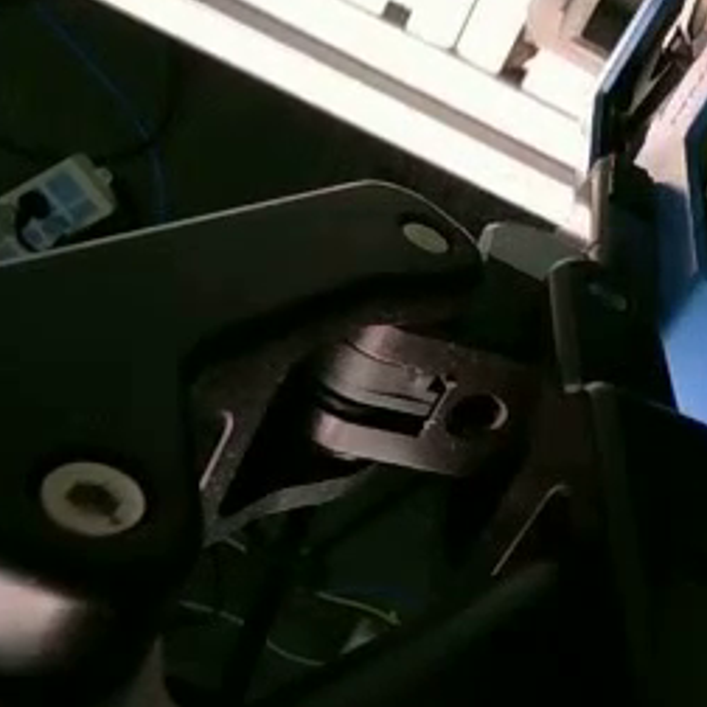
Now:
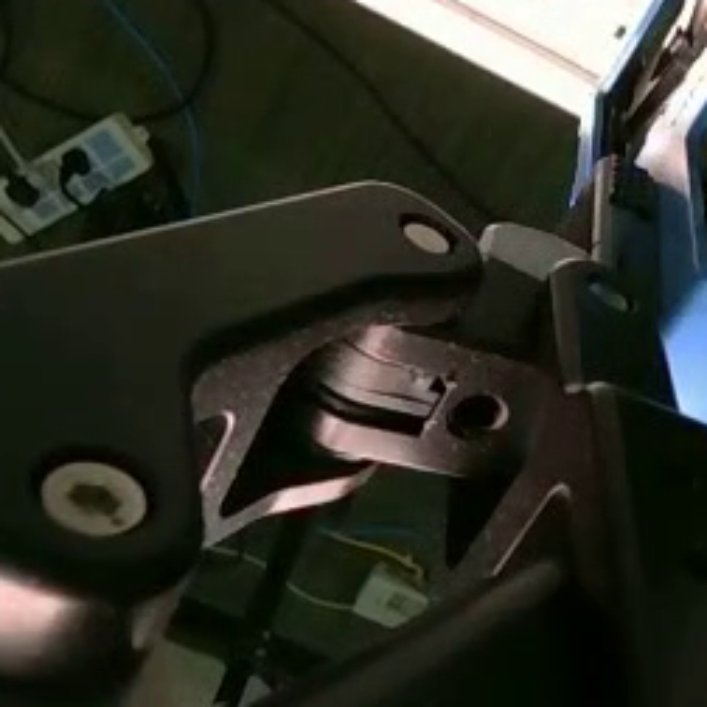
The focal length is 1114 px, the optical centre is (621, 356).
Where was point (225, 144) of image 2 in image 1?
[194, 186]
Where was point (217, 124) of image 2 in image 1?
[184, 166]
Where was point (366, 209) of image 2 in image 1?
on the gripper
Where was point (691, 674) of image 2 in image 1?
on the gripper
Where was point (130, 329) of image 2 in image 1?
on the gripper
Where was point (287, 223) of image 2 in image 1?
on the gripper
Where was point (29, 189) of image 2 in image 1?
out of view
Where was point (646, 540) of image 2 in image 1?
on the gripper
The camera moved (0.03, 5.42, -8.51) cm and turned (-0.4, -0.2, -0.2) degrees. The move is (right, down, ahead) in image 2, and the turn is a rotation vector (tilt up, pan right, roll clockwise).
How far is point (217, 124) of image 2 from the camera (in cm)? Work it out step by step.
Same point in image 1: (184, 166)
Lens distortion: small
Without the rotation = (184, 166) rotated by (0.4, 0.2, 0.2) degrees = (189, 157)
Shift in y = 157 − 124 = 33 px
Pixels from centre = 157 − 356 = -199 px
Depth = (focal length × move down − pixels from centre × move ahead) ÷ shift = (1114 × 5.42 − (-199) × (-8.51)) ÷ 33 = (6037.88 − 1693.49) ÷ 33 = 4344.39 ÷ 33 = 131.6 cm
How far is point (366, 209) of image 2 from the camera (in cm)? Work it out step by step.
Same point in image 1: it moves with the camera, so can't triangulate
Depth ≈ 10.8 cm
